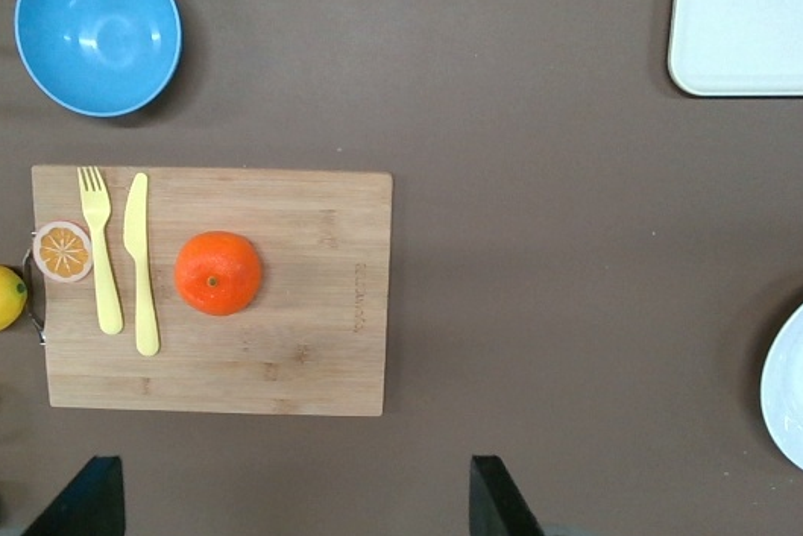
To tow the blue bowl near (96, 15) toward the nearer side edge of the picture, do you pull it left?
A. no B. yes
B
To slide the orange near (217, 263) to the nearest side edge of the photo, which way should it move, right or left?
A. right B. left
B
